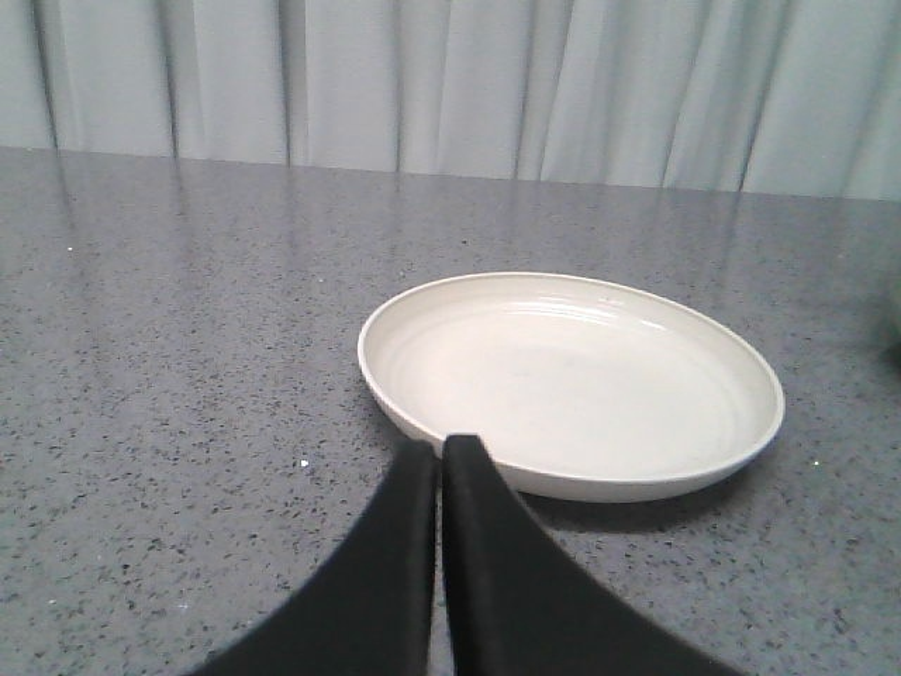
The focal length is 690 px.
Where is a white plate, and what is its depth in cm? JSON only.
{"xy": [601, 393], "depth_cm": 34.4}
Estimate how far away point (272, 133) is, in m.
0.751
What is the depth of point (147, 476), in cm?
28.2
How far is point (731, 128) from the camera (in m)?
0.741
